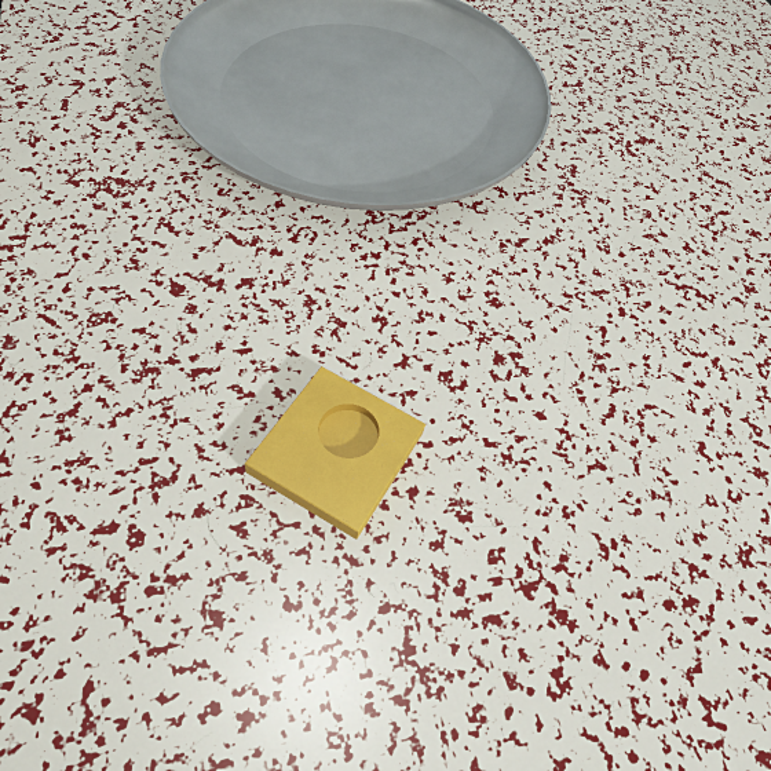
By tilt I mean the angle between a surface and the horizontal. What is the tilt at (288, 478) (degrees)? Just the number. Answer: 1
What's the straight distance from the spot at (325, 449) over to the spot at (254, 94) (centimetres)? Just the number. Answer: 30
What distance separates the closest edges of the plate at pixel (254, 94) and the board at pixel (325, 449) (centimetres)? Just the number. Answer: 11
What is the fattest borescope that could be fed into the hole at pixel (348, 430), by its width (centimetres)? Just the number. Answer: 3
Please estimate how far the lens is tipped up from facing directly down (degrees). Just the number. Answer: 32
